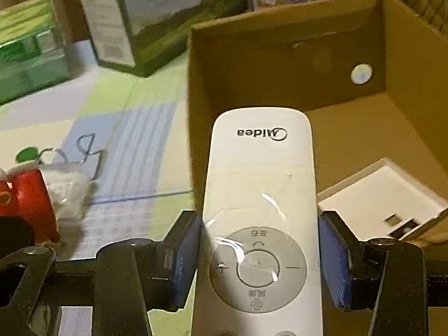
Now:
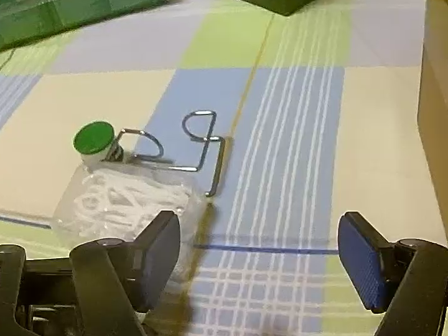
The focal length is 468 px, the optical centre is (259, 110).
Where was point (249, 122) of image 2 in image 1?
[117, 140]
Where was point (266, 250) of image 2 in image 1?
[123, 200]
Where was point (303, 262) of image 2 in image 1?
[143, 203]
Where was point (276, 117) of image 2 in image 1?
[133, 135]
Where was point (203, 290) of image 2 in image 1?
[89, 222]
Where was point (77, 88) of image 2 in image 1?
[15, 137]
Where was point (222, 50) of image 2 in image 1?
[104, 104]
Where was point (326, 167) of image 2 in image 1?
[158, 156]
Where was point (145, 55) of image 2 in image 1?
[57, 112]
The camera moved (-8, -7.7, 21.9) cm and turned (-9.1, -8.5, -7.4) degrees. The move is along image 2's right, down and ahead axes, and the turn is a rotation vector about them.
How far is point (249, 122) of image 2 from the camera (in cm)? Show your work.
In image 1: (117, 140)
Lens distortion: too large to triangulate
Estimated depth ≈ 34.1 cm
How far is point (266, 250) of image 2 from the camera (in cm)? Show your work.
In image 1: (123, 200)
Lens distortion: too large to triangulate
Estimated depth ≈ 25.7 cm
